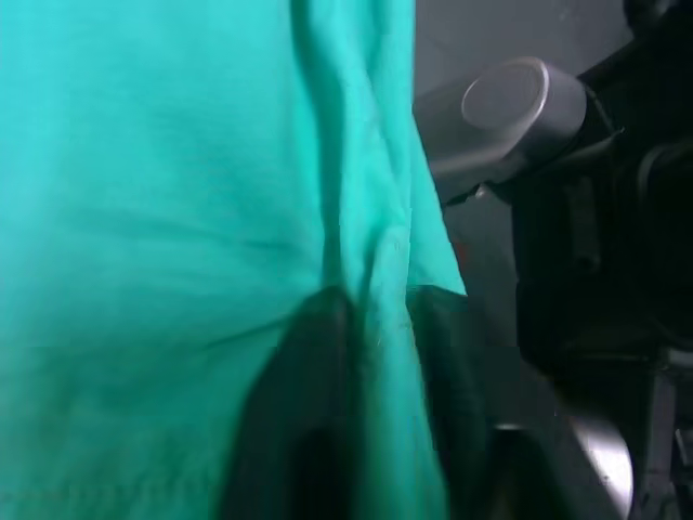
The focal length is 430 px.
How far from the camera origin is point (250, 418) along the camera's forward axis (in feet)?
0.204

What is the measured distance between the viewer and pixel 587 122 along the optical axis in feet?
1.027

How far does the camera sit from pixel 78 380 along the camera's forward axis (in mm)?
83

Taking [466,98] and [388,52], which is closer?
[388,52]

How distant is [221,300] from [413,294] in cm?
4.2

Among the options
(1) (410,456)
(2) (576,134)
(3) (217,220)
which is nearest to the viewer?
(1) (410,456)

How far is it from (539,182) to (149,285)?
0.298 metres

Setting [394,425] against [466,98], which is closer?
[394,425]

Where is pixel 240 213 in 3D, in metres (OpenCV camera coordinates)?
(-0.024, -0.010, 0.096)

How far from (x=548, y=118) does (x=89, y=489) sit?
31.7 centimetres

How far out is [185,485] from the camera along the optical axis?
77mm

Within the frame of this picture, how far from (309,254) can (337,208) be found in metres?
0.012

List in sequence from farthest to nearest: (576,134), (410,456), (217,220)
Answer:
1. (576,134)
2. (217,220)
3. (410,456)

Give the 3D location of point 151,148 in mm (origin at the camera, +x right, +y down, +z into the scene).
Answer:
(-42, -23, 90)

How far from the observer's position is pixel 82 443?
81 millimetres

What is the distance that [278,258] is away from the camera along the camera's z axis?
0.098 meters

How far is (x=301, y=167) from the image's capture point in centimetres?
9.9

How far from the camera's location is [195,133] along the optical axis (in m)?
0.093

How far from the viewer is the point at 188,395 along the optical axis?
86mm

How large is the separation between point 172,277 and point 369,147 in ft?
0.171

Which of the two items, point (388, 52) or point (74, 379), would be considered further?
point (388, 52)

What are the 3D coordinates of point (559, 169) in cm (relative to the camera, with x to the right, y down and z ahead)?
(15.2, -6.4, 30.4)
